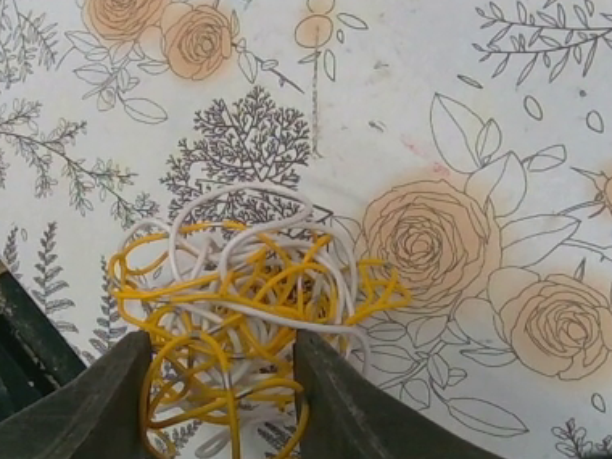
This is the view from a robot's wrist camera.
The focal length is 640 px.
Let me know the depth of pixel (321,129). (Unit: centimeters) Number only.

20.2

Let me know the depth of pixel (264,206). (Unit: centimeters) Number only.

20.5

Let me know the depth of pixel (47,136). (Unit: centimeters) Number only.

24.1

Let me know the depth of pixel (587,400). (Unit: centimeters) Number only.

16.6

Let me know the depth of pixel (521,314). (Unit: centimeters) Number only.

17.4

Let me know the depth of pixel (385,292). (Unit: centimeters) Number only.

18.2

distance from camera to pixel (590,213)? (Unit: centimeters) Number only.

17.2

